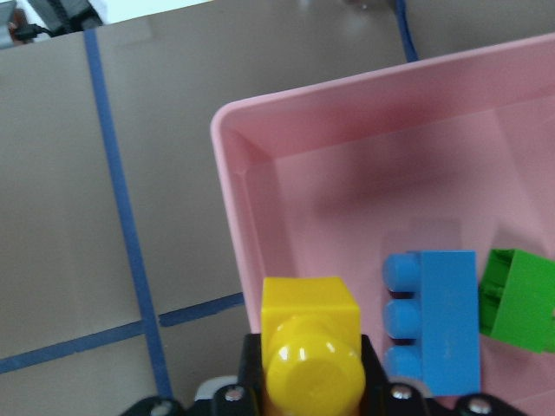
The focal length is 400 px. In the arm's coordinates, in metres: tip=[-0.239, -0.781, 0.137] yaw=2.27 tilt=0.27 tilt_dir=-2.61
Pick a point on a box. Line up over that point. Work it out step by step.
Box: pixel (427, 155)
Going straight down, the gripper lands at: (290, 316)
Offset right in the image: about 0.110 m
Offset up in the image: about 0.121 m
Image right, in the arm's axes = (cos(yaw), sin(yaw)) = (cos(2.27), sin(2.27)) = (-0.644, 0.765)
Image up, in the arm's axes = (-sin(yaw), cos(yaw)) = (-0.765, -0.644)
Move = offset right * image right + offset up * image up = 0.110 * (-0.644, 0.765) + 0.121 * (-0.765, -0.644) = (-0.163, 0.006) m
Goal = tip + move = (-0.239, -0.781) + (-0.163, 0.006) = (-0.402, -0.775) m
Distance to move = sqrt((-0.163)^2 + 0.006^2) = 0.163 m
Lined up before moving (within 0.02 m)? 0.163 >= 0.02, so no
